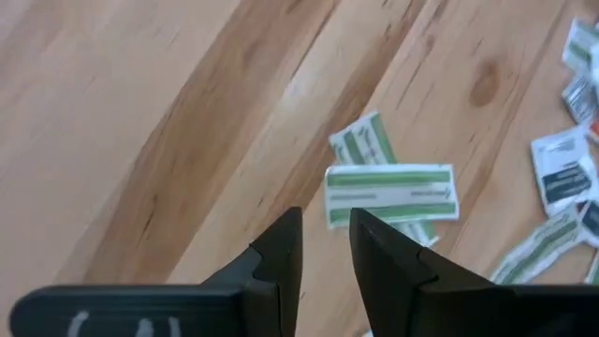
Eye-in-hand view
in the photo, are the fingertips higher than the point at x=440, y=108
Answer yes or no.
no
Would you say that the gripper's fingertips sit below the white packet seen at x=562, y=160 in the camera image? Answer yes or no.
yes
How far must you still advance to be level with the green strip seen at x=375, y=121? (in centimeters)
7.9 centimeters
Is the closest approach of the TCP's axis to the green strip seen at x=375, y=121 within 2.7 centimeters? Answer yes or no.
no
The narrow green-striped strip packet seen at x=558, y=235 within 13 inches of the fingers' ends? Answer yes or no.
yes
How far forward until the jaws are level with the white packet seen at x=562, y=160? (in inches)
4.1 inches
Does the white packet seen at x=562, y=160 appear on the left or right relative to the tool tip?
right
